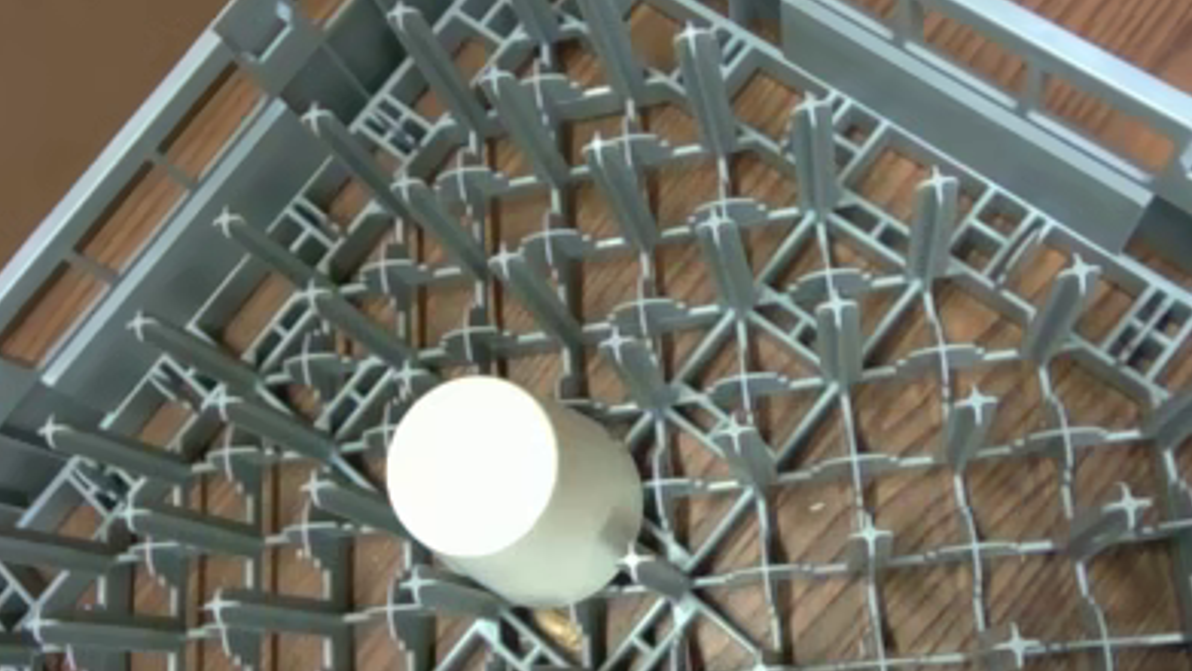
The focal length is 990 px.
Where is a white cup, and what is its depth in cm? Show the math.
Location: (513, 480)
Edge pixels: (464, 575), (557, 407)
Size in pixels = √((557 − 464)² + (575 − 407)²) = 192 px
Actual size ≈ 6.1 cm
Depth = focal length × actual size / size in pixels = 990 × 6.1 / 192 = 31.5 cm
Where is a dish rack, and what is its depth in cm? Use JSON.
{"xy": [1108, 425], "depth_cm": 37.0}
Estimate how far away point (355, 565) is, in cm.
43.1
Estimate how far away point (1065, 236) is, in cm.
38.1
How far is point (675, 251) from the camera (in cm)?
42.1
